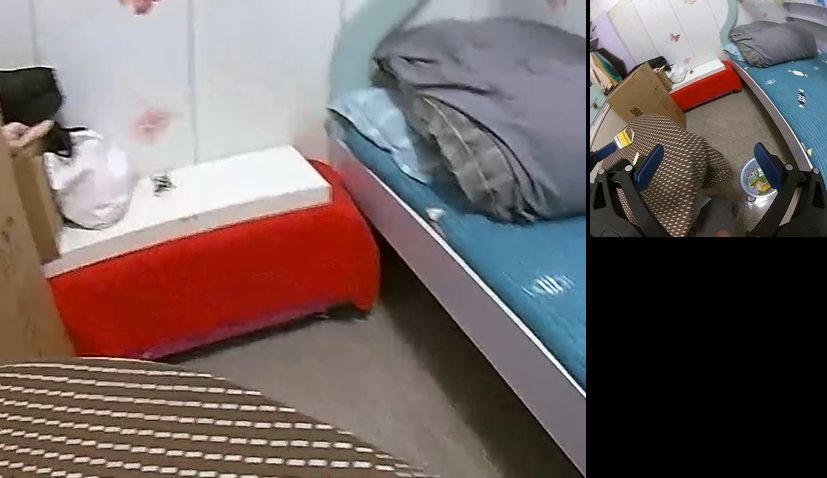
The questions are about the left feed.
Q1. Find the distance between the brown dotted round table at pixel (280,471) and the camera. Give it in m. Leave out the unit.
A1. 0.26

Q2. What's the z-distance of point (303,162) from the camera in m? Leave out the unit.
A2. 1.39

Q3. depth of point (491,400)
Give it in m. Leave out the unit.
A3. 1.14

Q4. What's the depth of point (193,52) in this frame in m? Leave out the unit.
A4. 1.32

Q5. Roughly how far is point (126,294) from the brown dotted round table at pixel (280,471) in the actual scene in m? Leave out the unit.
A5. 0.98

